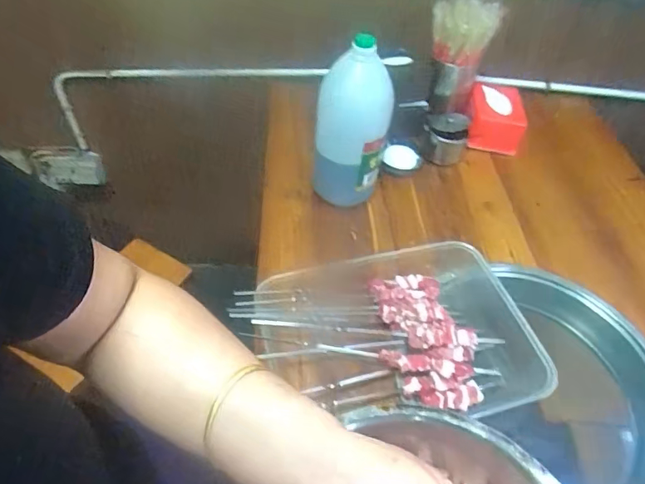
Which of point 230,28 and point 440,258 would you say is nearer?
point 440,258

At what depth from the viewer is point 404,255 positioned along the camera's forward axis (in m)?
0.694

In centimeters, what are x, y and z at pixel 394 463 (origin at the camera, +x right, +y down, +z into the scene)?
(4.4, 13.6, 28.6)

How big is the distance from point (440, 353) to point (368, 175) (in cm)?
30.6

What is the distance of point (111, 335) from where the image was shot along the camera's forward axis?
32.6 cm

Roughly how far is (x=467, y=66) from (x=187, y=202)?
88.3 cm

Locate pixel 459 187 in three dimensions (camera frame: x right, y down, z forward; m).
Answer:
(0.255, -0.102, 0.869)

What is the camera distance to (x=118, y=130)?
1262 mm

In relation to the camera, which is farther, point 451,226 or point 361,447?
point 451,226

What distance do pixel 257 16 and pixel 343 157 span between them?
558 mm

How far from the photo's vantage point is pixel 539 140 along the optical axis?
2.939ft

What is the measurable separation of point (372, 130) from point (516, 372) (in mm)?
397

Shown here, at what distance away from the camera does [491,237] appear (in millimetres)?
839

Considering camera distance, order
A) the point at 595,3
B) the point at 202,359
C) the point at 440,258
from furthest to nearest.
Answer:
the point at 595,3
the point at 440,258
the point at 202,359

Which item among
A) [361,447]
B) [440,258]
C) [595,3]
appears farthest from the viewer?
[595,3]

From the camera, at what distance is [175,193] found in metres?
1.375

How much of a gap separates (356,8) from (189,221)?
0.796m

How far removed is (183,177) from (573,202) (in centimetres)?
100.5

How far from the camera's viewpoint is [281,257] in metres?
0.774

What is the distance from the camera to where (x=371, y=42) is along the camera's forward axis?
64.2 cm

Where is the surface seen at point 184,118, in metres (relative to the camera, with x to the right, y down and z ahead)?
(-0.370, -0.330, 1.244)

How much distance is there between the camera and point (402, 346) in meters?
0.621
